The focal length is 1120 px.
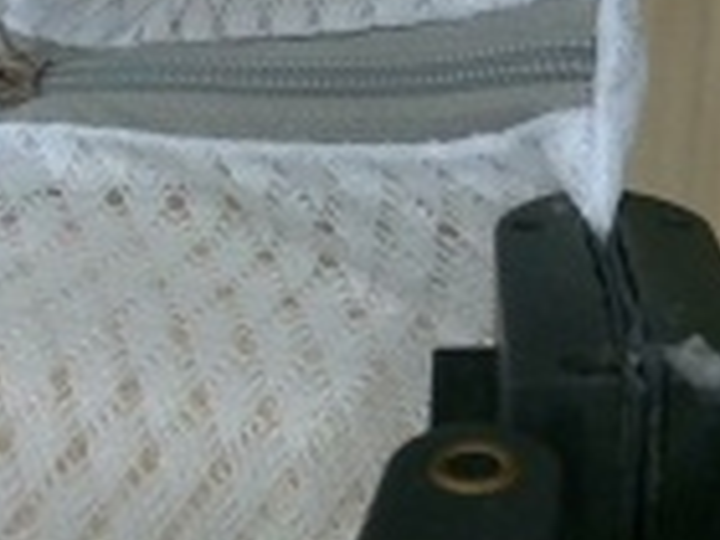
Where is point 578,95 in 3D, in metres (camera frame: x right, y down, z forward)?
(0.027, -0.021, 0.134)

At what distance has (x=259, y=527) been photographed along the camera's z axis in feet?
0.36

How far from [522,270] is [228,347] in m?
0.05

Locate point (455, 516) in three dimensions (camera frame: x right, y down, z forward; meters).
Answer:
(0.006, 0.014, 0.065)

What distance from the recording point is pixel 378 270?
0.12m

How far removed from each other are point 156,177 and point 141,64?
0.02 m

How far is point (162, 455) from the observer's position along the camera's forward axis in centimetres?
13.1

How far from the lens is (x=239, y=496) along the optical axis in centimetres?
11.4

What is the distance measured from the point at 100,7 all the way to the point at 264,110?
3.2cm

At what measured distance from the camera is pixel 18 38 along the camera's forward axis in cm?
16.2

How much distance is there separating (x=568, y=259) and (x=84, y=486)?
66mm

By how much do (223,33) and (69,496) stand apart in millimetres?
65

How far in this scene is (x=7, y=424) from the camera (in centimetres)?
13.4

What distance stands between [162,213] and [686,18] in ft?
0.24

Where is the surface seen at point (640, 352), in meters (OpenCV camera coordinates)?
(0.020, 0.006, 0.078)

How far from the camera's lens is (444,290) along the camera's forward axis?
0.397ft

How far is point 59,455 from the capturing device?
5.21 inches

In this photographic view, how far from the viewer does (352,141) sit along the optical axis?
14.3cm
